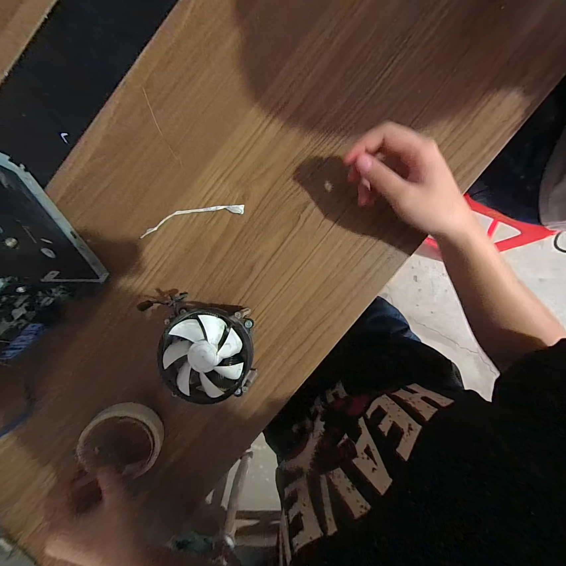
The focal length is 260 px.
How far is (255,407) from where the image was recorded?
1.048ft

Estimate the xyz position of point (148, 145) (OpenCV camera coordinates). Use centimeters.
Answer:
(-17.3, -17.7, 33.3)

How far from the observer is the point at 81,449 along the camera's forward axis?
11.63 inches

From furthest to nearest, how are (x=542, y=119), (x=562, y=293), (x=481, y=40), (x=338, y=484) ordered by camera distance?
(x=562, y=293) → (x=542, y=119) → (x=481, y=40) → (x=338, y=484)

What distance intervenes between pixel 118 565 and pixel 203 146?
48.9 cm

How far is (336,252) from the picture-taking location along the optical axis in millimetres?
311

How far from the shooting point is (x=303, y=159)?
0.314m

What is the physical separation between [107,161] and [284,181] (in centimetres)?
23.4

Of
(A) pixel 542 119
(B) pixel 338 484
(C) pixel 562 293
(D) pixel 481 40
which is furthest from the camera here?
(C) pixel 562 293

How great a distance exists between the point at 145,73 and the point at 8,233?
24.7 cm

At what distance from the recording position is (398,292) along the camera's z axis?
1018 mm

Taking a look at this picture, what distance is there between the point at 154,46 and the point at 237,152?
0.171 meters

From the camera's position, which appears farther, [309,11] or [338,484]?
[309,11]

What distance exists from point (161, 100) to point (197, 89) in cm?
4.8

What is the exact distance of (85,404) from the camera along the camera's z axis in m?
0.356

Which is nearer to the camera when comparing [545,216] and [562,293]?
[545,216]

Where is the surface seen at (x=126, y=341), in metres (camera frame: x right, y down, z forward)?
(-0.211, 0.079, 0.347)

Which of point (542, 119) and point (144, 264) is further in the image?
point (542, 119)

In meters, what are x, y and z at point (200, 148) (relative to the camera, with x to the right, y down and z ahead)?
(-0.105, -0.172, 0.330)

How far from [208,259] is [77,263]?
156 mm

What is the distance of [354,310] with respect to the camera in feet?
1.014

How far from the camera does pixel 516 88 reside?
289 mm

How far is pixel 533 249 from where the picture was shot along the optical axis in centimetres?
94.8
